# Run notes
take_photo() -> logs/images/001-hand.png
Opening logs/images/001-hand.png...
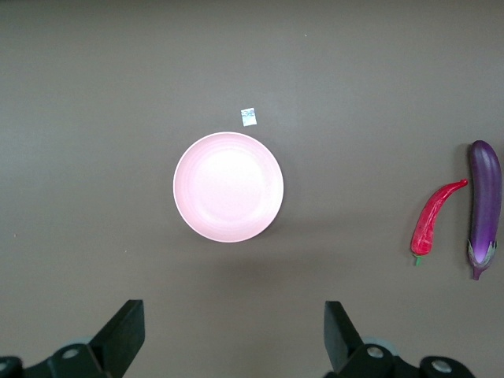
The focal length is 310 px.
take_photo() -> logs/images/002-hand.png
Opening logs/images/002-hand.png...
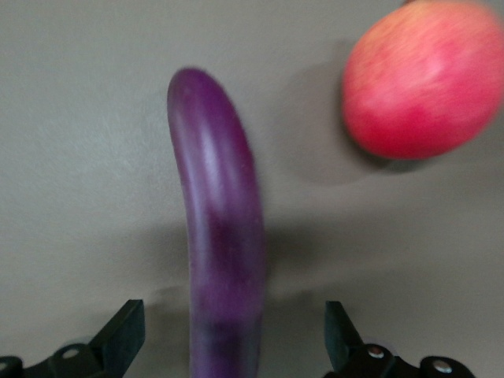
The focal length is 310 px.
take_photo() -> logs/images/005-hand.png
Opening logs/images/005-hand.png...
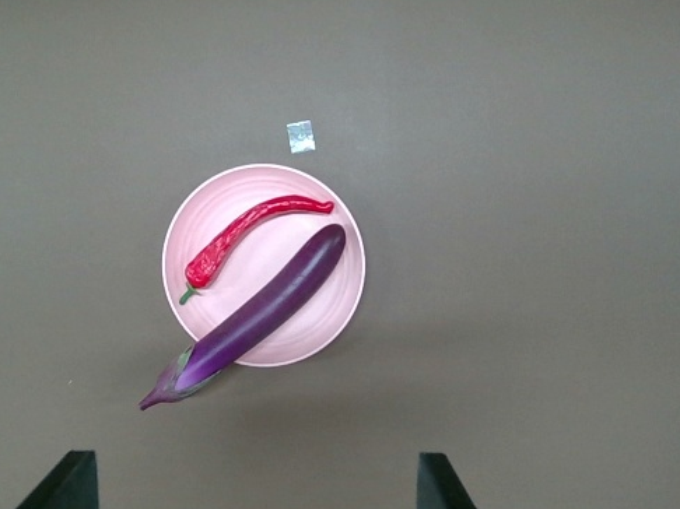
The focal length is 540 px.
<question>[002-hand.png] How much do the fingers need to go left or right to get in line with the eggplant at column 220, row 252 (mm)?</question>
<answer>6 mm to the left</answer>
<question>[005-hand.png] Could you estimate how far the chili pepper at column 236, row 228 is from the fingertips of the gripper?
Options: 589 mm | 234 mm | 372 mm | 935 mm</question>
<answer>372 mm</answer>
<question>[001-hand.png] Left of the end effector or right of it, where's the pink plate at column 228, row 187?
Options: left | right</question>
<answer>left</answer>
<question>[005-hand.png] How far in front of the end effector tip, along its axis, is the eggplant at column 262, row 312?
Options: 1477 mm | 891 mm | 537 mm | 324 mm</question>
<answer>324 mm</answer>
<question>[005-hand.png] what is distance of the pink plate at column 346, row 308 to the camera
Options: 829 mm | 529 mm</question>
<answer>529 mm</answer>
